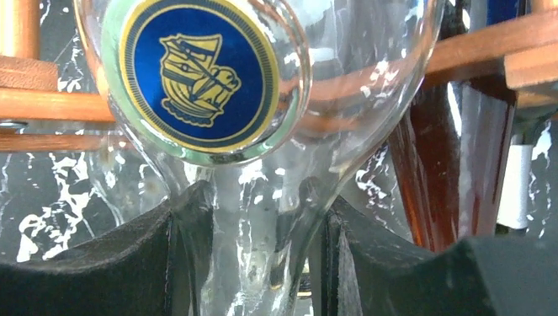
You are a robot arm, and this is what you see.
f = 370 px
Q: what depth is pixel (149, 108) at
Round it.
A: Approximately 3 inches.
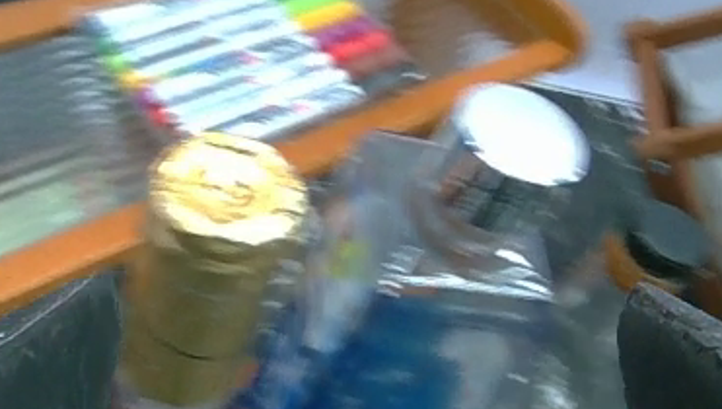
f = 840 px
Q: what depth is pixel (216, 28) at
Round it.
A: Approximately 16 inches.
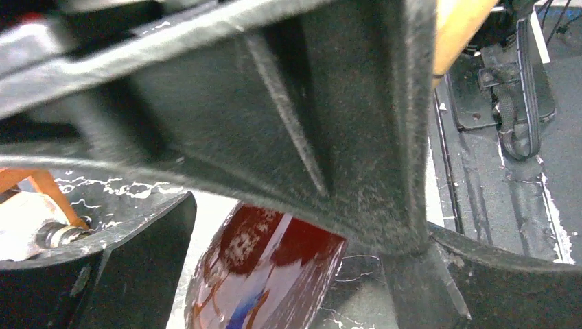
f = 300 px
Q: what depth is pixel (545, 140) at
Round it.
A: Approximately 9 inches.
